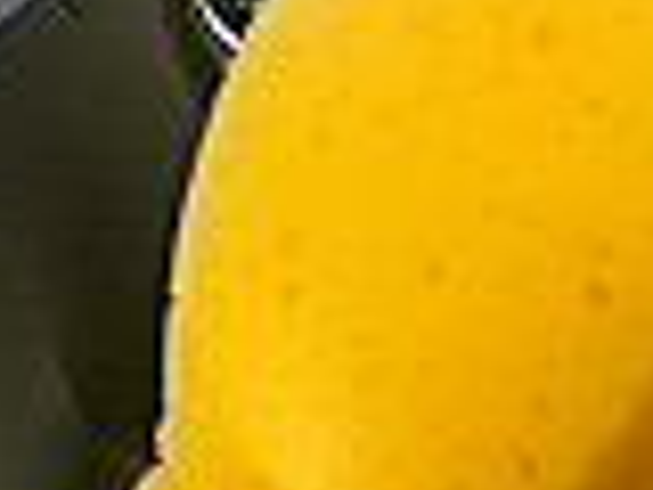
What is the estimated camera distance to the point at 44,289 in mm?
312

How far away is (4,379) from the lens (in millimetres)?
360

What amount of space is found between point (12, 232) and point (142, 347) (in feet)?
0.28

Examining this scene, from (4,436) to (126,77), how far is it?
210 millimetres

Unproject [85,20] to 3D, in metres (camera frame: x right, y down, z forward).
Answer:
(-0.097, -0.090, 0.290)

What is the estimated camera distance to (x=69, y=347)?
12.26 inches

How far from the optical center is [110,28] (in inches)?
11.23

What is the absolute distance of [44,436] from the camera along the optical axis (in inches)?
13.97

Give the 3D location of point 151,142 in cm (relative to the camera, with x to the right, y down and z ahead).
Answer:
(-6.9, -4.0, 27.9)

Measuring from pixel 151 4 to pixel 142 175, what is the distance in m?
0.07

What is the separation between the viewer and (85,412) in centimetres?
31.5

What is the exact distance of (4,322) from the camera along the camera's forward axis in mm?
357

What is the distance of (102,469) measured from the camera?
34.4 centimetres

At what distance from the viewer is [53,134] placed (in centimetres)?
30.1

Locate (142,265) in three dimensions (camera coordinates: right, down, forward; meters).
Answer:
(-0.074, 0.008, 0.286)
